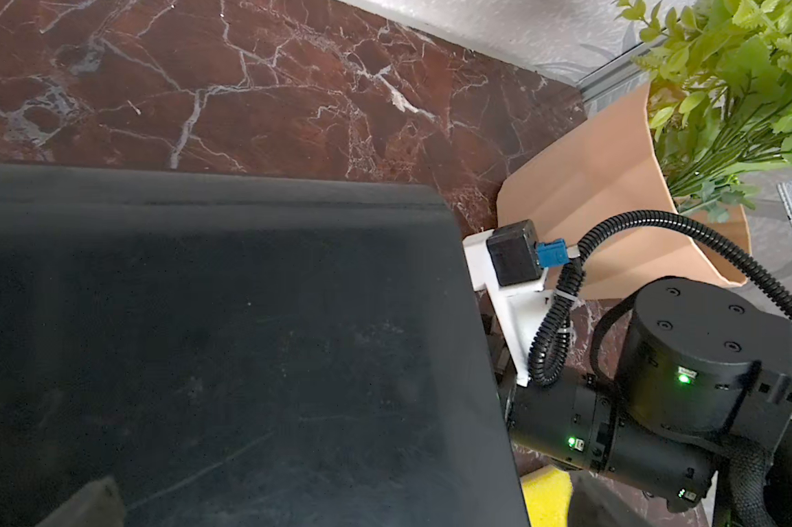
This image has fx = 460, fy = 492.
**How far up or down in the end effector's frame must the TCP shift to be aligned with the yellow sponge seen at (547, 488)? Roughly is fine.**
down 0.31 m

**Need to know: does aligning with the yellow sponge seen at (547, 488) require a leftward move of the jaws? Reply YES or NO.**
NO

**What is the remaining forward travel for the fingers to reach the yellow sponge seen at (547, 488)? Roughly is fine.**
~0.23 m

